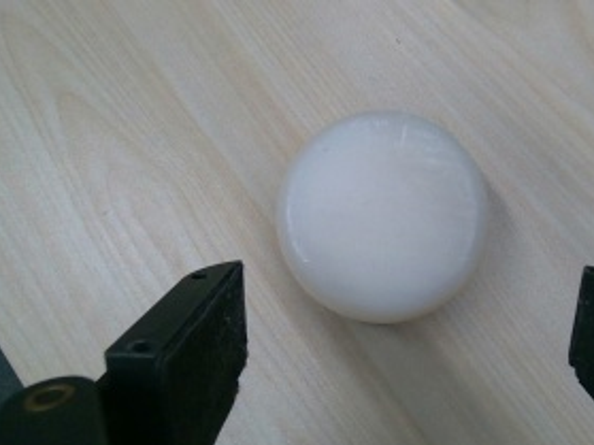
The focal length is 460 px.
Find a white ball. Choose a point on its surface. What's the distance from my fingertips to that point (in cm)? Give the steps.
Where the fingertips would meet: at (399, 290), depth ≈ 11.2 cm
White ball: at (382, 224), depth ≈ 13.4 cm
Forward = object depth - fingertip depth = 13.4 - 11.2 = 2.2 cm
Right of the fingertips ≈ -0.3 cm
Down from the fingertips ≈ -1.8 cm
Straight-line distance = √(forward² + right² + down²) = √(2.2² + (-0.3)² + (-1.8)²) = 2.9 cm
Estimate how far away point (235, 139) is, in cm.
17.5
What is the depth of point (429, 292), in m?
0.13
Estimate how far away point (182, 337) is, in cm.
7.1
